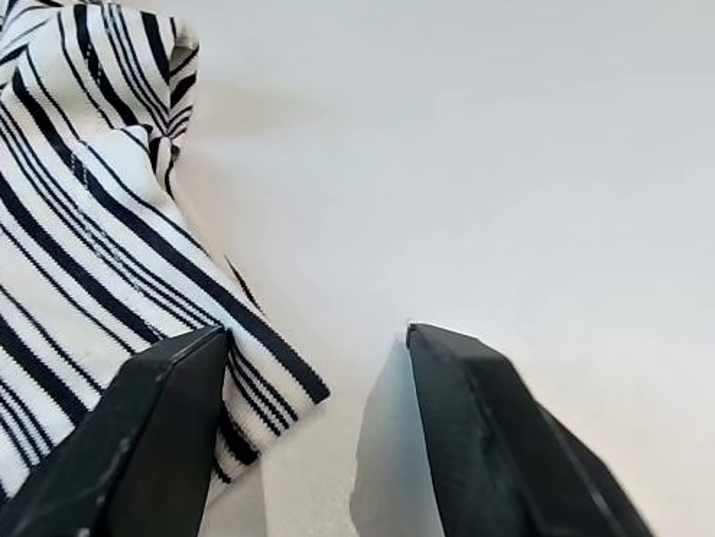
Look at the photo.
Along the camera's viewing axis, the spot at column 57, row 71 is 0.116 m out.
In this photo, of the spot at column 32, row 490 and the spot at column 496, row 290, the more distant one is the spot at column 496, row 290.
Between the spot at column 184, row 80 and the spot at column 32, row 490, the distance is 0.113 m.
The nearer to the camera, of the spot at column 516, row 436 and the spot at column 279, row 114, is the spot at column 516, row 436.
